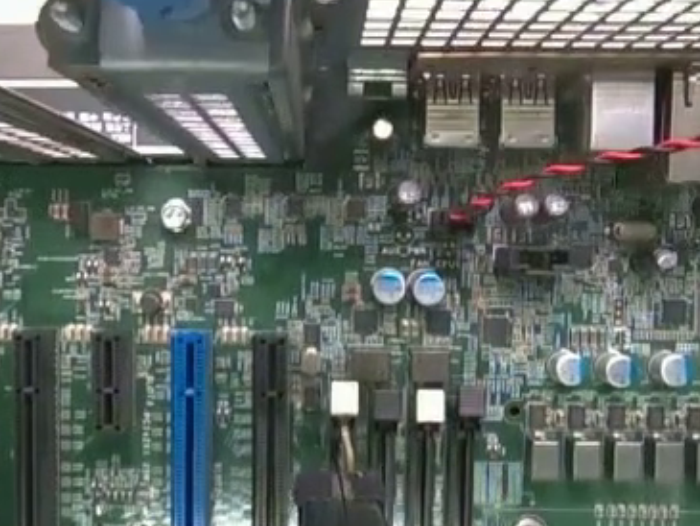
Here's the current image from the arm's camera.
Input: In the actual world, pixel 658,296 is how far from pixel 173,523?
Output: ~5.4 inches.
Input: What is the depth value of the motherboard at 269,288? Write 'unknown' for anything that's not in the picture.
Output: ~7.7 inches.
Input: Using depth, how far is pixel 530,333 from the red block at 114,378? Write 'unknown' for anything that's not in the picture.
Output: unknown
Input: How far from the camera would you say pixel 568,323 is?
Output: ~7.8 inches.
